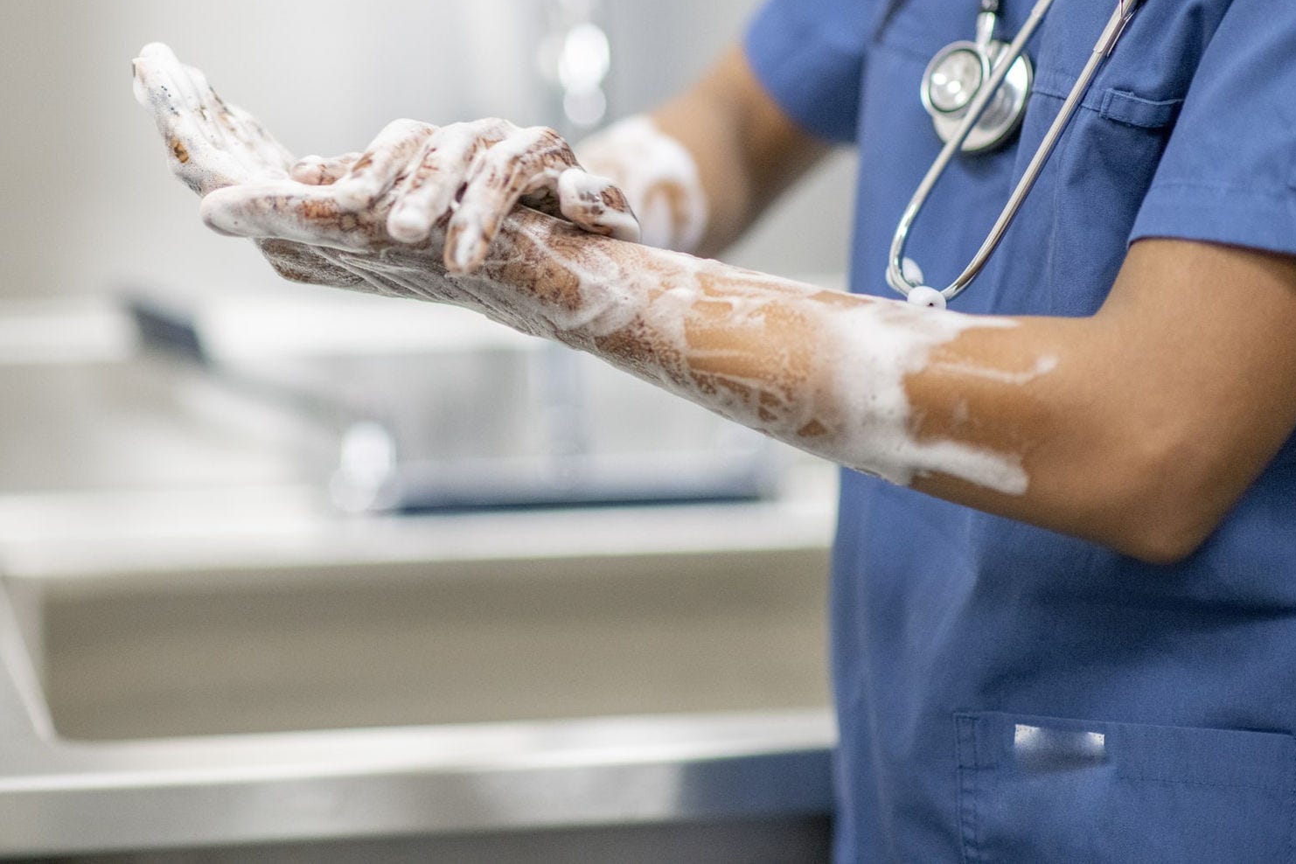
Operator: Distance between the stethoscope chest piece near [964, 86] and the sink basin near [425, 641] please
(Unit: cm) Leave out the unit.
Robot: 54.3
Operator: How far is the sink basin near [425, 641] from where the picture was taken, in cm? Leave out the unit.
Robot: 139.9
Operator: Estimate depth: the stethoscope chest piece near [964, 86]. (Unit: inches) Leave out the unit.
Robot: 39.1
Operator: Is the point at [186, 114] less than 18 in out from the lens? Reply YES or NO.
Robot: NO.
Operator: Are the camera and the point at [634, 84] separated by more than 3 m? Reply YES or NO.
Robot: NO.
